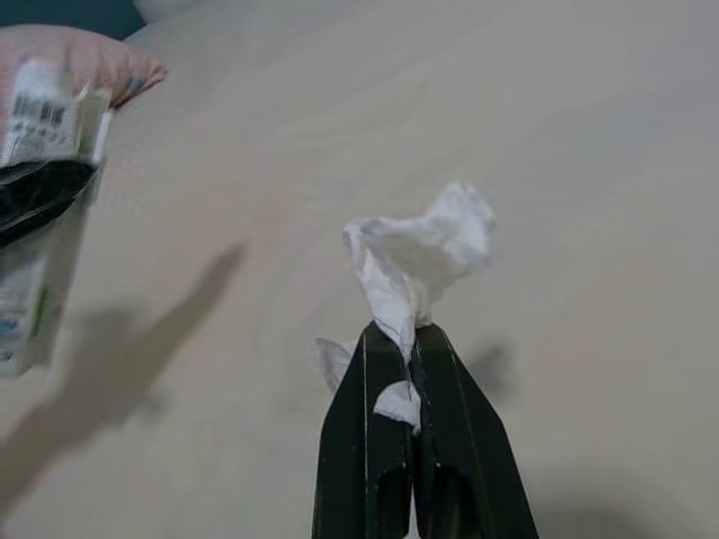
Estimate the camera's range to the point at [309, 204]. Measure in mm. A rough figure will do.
302
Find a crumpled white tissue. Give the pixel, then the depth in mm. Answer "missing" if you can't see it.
[418, 253], 103 millimetres
